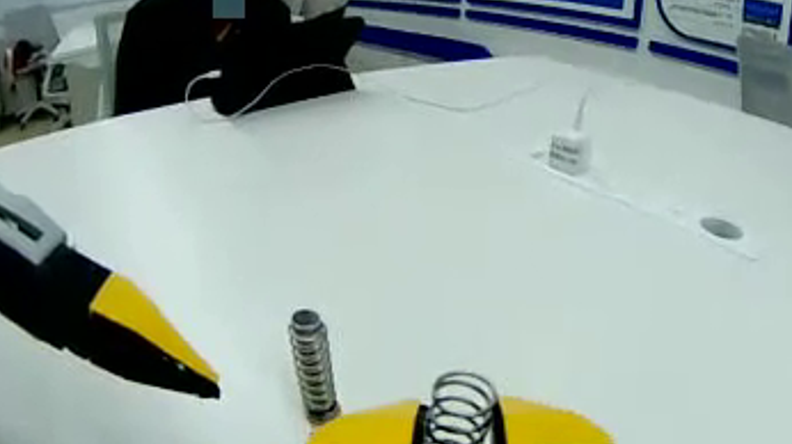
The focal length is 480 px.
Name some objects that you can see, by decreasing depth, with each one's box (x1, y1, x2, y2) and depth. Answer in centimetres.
gray chair: [94, 9, 126, 119]; 101.1 cm
white power adapter: [547, 94, 591, 176]; 46.6 cm

